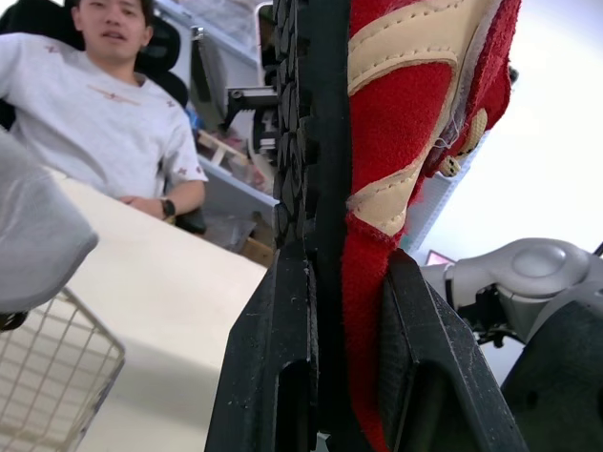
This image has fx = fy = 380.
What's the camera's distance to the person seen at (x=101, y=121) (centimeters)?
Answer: Approximately 90.4 centimeters.
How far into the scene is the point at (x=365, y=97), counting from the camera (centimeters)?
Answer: Approximately 7.7 centimeters.
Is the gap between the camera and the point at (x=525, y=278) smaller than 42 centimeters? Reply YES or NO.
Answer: YES.
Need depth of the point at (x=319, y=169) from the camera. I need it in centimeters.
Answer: Approximately 8.3 centimeters.
